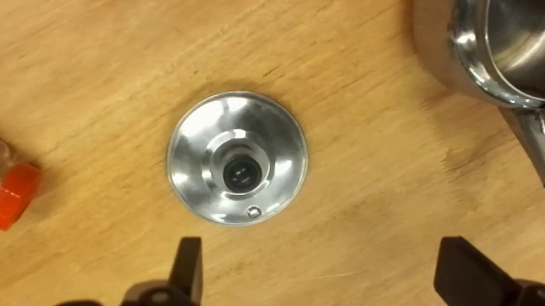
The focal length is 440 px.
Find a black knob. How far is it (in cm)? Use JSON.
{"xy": [240, 169], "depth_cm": 27.8}
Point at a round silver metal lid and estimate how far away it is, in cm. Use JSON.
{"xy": [238, 142], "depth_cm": 28.5}
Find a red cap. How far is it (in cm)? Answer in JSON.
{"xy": [17, 188], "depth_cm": 26.1}
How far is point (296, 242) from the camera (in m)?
0.338
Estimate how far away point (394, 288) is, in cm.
36.5
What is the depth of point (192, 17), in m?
0.265
